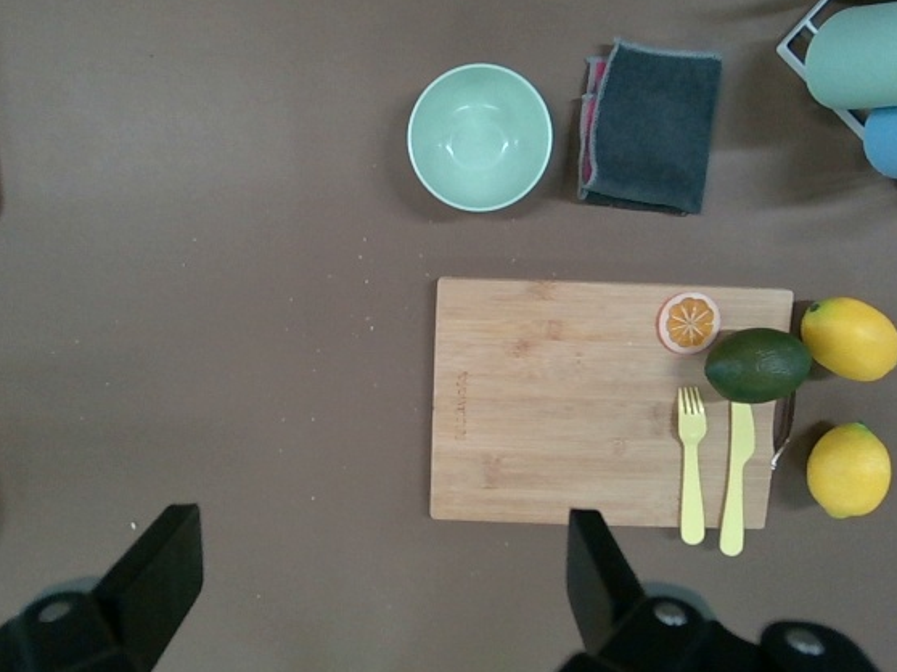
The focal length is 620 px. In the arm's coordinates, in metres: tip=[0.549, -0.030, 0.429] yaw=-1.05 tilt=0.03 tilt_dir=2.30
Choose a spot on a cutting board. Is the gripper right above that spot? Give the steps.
Cutting board: at (558, 378)
Going straight down, the gripper lands at: (430, 303)
Gap right in the picture ≈ 0.120 m
Gap up in the picture ≈ -0.071 m
Picture right, in the arm's axes = (cos(yaw), sin(yaw)) = (cos(-1.05), sin(-1.05)) = (0.498, -0.867)
Picture up, in the arm's axes = (-sin(yaw), cos(yaw)) = (0.867, 0.498)
Move = gap right × picture right + gap up × picture up = 0.120 × (0.498, -0.867) + (-0.071) × (0.867, 0.498) = (-0.002, -0.139) m
Goal = tip + move = (0.549, -0.030) + (-0.002, -0.139) = (0.547, -0.169) m
Distance to move = √((-0.002)² + (-0.139)²) = 0.139 m
Lined up (within 0.02 m)? 0.139 ≥ 0.02, so no
